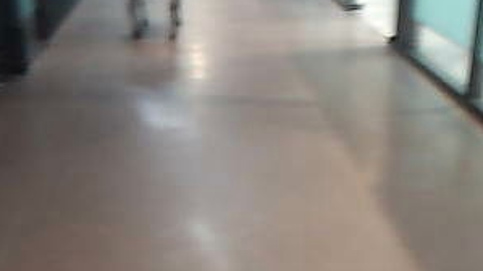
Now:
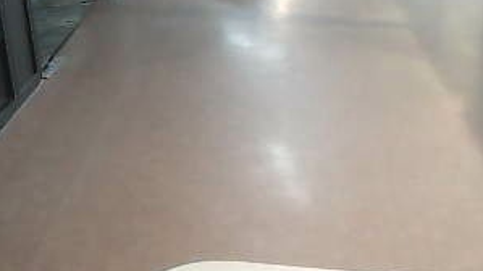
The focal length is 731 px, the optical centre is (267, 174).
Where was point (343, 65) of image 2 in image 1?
[256, 144]
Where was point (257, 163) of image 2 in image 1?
[174, 249]
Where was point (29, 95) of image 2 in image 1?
out of view
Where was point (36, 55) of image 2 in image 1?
out of view
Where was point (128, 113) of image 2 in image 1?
[41, 202]
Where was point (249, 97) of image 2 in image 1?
[164, 180]
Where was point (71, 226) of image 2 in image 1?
out of view
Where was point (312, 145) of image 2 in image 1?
[228, 227]
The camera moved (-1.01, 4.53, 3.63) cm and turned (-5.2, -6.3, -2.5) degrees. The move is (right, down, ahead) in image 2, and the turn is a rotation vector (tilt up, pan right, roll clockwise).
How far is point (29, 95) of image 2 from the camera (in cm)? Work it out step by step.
Match in image 1: out of view, so can't triangulate
Depth by eye ≈ 242.5 cm
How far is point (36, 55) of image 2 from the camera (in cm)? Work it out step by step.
Match in image 1: out of view, so can't triangulate
Depth by eye ≈ 245.2 cm
